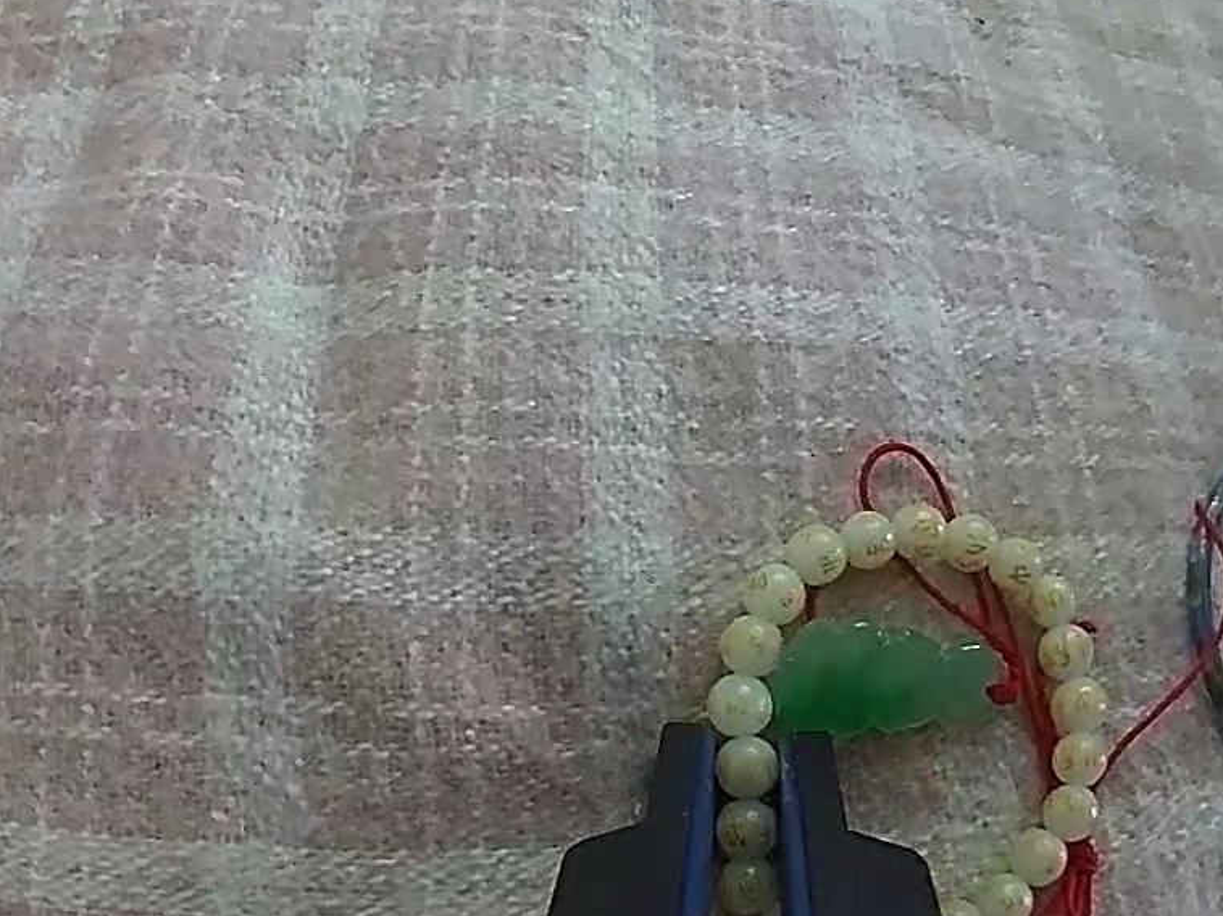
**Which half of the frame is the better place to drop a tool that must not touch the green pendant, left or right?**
Left.

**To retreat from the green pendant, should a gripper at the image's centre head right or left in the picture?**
Left.

